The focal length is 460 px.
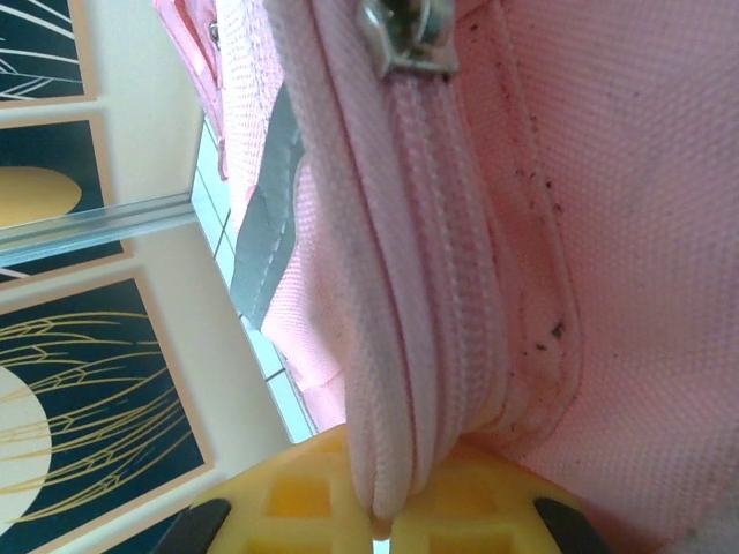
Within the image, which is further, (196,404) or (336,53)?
(196,404)

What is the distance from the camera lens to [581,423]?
0.065 m

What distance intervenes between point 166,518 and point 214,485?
7.2 cm

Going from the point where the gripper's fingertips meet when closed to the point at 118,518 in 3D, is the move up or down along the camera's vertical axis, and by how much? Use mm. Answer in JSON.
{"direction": "down", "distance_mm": 285}

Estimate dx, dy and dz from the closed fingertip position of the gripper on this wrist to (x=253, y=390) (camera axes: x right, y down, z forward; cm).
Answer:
(-18.6, 13.8, 63.0)

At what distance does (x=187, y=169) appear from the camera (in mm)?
678

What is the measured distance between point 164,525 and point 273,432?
7.45 inches

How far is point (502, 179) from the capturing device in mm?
62

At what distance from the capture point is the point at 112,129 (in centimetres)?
53.6

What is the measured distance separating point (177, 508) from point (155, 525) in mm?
33

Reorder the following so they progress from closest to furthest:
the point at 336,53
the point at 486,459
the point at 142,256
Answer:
1. the point at 336,53
2. the point at 486,459
3. the point at 142,256

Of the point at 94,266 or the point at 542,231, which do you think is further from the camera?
the point at 94,266

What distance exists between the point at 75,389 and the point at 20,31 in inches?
18.02

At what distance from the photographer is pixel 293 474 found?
71 mm

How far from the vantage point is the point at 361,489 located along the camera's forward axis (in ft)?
0.206

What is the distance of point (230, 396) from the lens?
71.0 cm

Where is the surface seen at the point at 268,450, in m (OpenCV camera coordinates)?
(-0.156, 0.262, 0.704)

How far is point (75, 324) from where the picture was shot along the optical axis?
2.165 ft

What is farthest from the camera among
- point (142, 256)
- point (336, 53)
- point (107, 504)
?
point (142, 256)

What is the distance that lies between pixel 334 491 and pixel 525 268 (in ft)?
0.140

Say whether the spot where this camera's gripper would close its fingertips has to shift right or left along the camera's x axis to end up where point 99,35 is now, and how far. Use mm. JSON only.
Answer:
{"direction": "left", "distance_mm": 246}

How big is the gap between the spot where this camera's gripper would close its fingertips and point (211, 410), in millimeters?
670

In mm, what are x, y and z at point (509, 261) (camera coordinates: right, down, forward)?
(20, -3, 64)

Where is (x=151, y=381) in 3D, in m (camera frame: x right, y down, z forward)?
(-0.325, 0.149, 0.678)

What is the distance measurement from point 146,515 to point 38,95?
1.761 feet

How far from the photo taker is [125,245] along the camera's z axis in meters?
0.723

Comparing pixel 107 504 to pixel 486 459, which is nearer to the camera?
pixel 486 459
